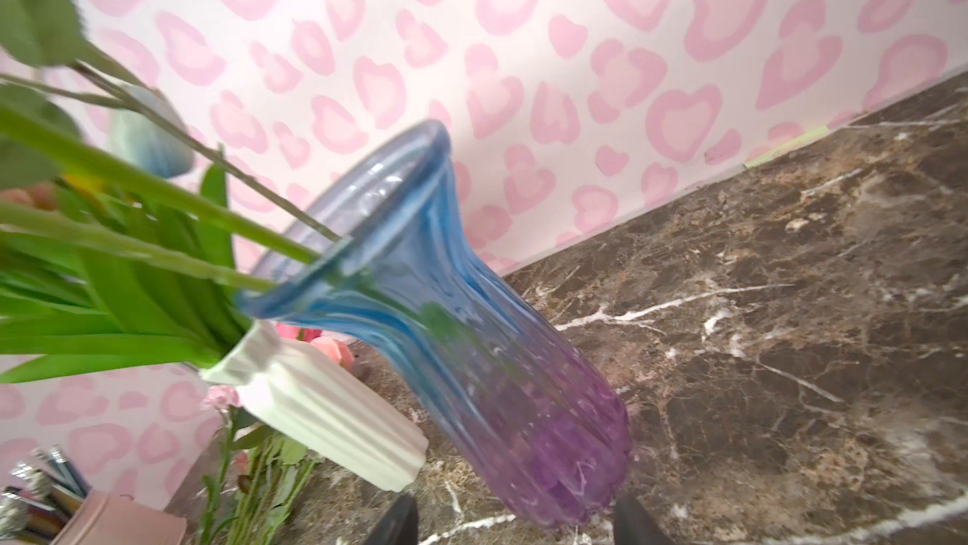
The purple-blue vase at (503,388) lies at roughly 17.0 cm from the camera.
